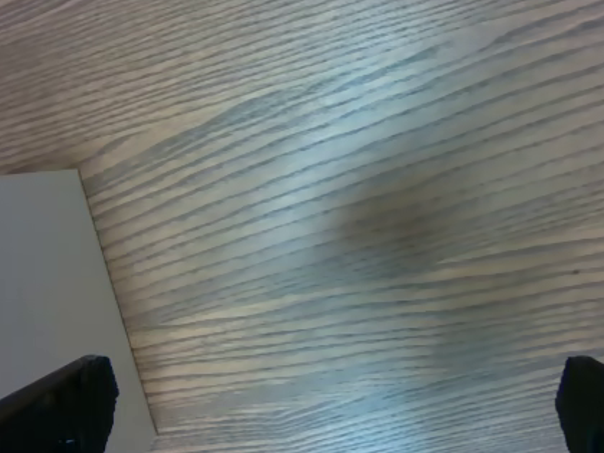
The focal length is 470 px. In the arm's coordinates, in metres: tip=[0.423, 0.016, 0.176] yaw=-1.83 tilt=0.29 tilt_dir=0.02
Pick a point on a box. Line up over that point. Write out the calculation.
Box: at (6, 223)
Spot straight below the gripper: (356, 226)
Gap right in the picture ≈ -0.168 m
Gap up in the picture ≈ 0.008 m
Picture right, in the arm's axes = (cos(yaw), sin(yaw)) = (cos(-1.83), sin(-1.83)) = (-0.256, -0.967)
Picture up, in the arm's axes = (-sin(yaw), cos(yaw)) = (0.967, -0.256)
Move = gap right · picture right + gap up · picture up = -0.168 · (-0.256, -0.967) + 0.008 · (0.967, -0.256) = (0.051, 0.160) m
New position = tip + move = (0.423, 0.016) + (0.051, 0.160) = (0.474, 0.176) m
Length of the move = √(0.051² + 0.160²) = 0.168 m
Lined up before the move (within 0.02 m)? 0.168 ≥ 0.02, so no
